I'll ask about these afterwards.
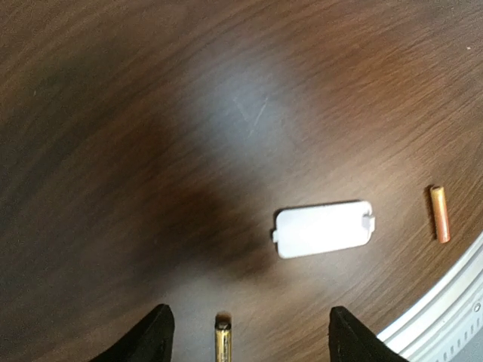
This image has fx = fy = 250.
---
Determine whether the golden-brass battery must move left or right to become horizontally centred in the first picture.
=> left
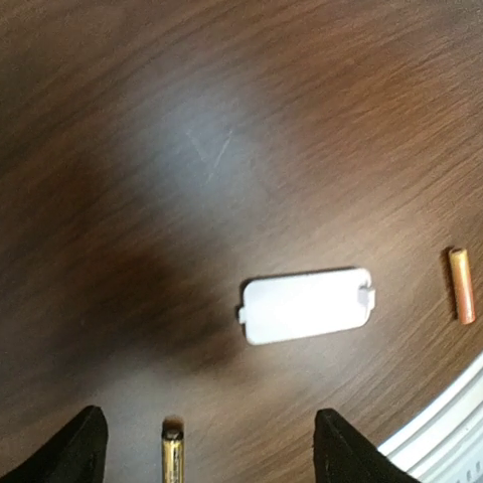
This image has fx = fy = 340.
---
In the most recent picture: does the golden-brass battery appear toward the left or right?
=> right
